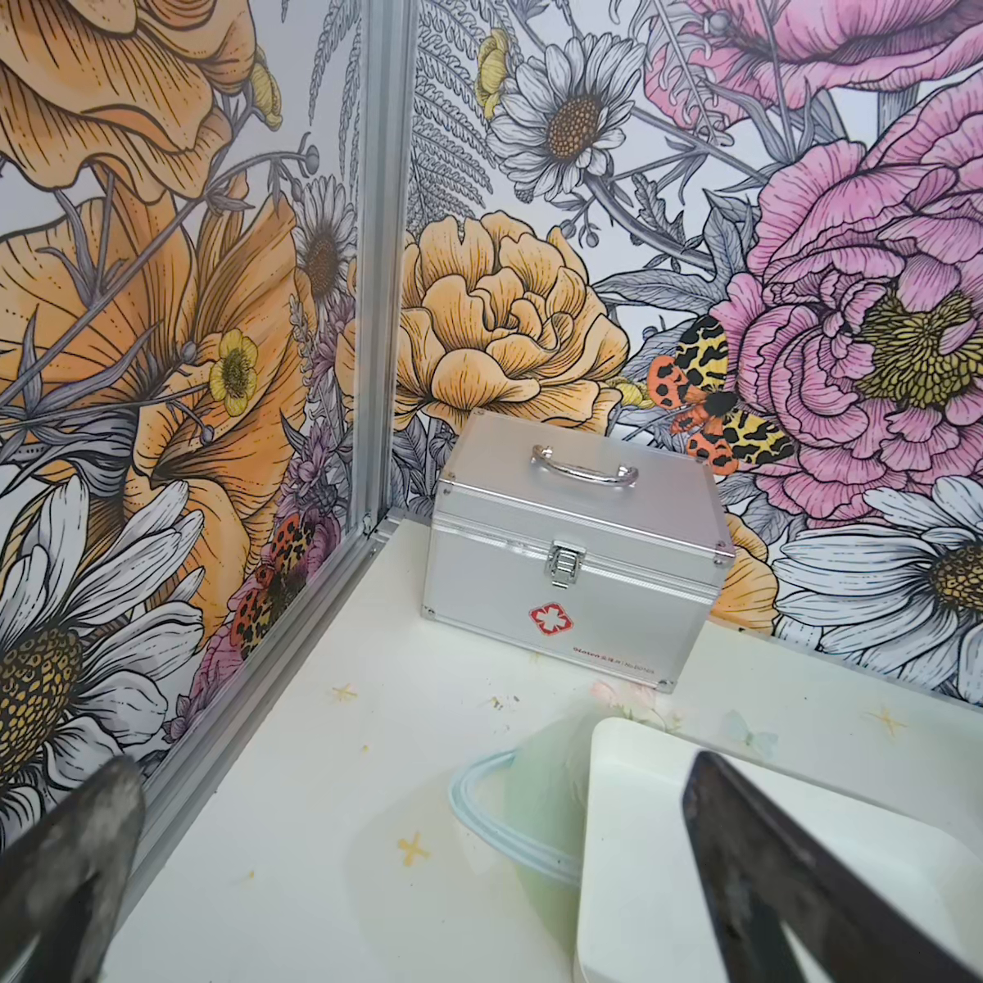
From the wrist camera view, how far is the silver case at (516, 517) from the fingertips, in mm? That's about 401 millimetres.
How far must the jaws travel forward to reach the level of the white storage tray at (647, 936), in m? Roughly 0.134 metres ahead of the tips.
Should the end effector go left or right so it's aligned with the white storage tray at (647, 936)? It's right for the white storage tray at (647, 936).
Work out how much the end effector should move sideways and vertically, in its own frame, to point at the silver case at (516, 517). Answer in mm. You'd move 84 millimetres right and 162 millimetres down.
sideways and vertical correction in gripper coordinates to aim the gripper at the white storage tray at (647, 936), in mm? You'd move 150 millimetres right and 332 millimetres down.
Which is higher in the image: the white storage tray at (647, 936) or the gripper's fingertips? The gripper's fingertips are higher in the image.
